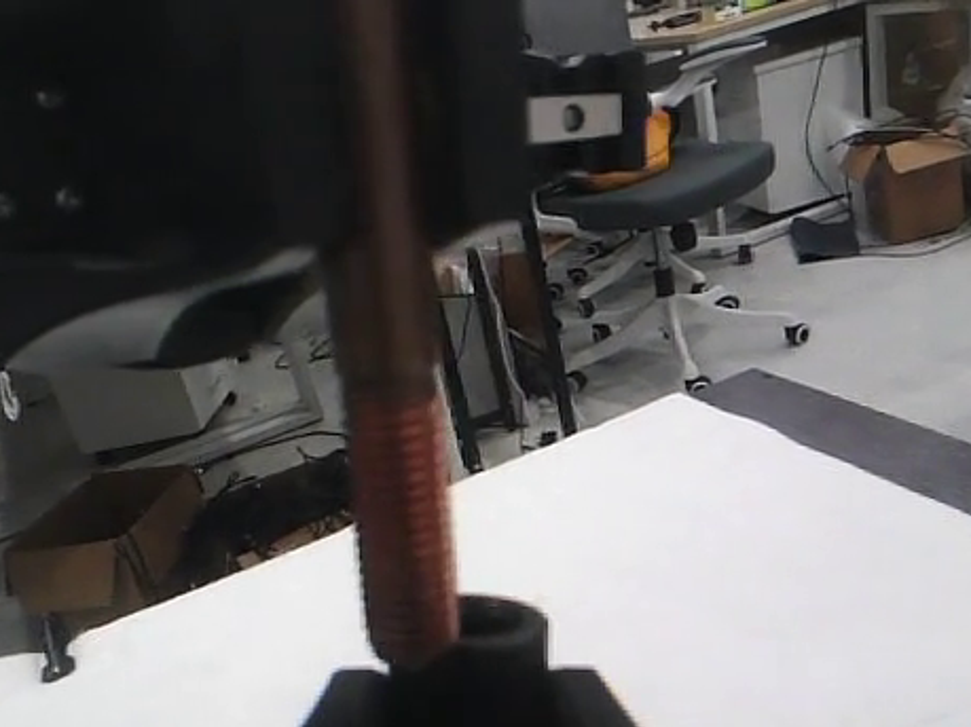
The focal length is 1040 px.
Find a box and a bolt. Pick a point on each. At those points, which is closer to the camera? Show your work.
Box: at (98, 558), depth ~ 205.0 cm
Bolt: at (1, 206), depth ~ 12.7 cm
Compare the depths: 12.7 < 205.0
Closer: bolt
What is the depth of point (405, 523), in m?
0.093
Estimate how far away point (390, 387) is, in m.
0.088
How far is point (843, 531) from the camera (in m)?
0.629
